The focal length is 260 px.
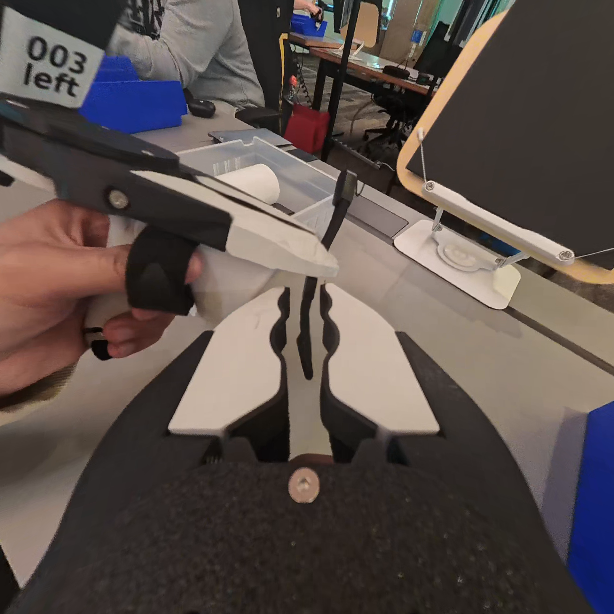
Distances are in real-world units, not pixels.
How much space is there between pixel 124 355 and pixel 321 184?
38.7 cm

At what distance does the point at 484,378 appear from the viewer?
34.5 cm

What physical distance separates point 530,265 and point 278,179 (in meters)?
2.091

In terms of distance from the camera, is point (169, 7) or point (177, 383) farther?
point (169, 7)

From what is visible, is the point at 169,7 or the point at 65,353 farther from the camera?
the point at 169,7

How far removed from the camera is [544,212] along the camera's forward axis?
32.9 centimetres

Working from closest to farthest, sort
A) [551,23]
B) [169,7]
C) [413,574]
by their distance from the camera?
1. [413,574]
2. [551,23]
3. [169,7]

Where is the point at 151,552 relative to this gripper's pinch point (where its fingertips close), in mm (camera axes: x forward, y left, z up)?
(-102, 24, -49)

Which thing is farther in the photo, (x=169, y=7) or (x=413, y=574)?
(x=169, y=7)

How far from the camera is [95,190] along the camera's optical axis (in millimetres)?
85

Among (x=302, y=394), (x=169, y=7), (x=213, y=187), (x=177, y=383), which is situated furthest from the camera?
(x=169, y=7)

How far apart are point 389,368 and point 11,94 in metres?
0.180

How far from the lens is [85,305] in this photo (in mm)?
142

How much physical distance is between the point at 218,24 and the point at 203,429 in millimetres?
1241

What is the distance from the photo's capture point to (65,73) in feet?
0.369

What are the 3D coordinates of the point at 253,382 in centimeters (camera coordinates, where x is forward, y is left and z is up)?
(7.4, 1.5, -2.2)

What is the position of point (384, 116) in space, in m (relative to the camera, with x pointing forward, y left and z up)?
(3.771, -1.135, 2.783)

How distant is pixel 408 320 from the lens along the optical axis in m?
0.387

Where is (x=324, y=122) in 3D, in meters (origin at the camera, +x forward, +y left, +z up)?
(2.316, -0.154, 1.657)

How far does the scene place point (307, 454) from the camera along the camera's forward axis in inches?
9.87

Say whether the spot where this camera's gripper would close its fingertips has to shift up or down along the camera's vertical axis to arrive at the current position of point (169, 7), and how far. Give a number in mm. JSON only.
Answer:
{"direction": "up", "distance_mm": 868}

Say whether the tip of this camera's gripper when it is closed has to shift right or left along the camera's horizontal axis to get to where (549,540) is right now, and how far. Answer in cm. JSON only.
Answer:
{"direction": "right", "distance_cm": 4.4}

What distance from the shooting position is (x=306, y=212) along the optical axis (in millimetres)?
344

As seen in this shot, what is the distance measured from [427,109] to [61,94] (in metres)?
0.440

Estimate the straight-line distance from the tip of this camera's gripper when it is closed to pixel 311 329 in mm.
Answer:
208

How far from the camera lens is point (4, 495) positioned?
19.9 cm

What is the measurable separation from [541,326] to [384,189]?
211.2 centimetres
